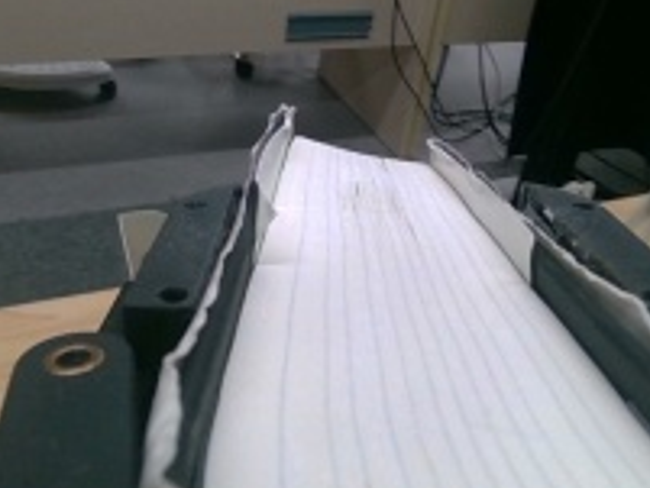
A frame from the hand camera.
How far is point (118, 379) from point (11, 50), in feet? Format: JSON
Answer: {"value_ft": 4.9}
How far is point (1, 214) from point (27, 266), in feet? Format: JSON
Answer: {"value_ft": 0.7}
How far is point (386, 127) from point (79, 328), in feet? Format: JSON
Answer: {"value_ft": 5.3}
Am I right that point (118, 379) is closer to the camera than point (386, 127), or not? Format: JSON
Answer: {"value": true}
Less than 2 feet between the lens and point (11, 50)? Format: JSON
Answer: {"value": false}
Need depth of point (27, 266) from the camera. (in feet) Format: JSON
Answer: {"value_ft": 4.6}
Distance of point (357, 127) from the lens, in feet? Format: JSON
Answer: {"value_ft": 6.8}
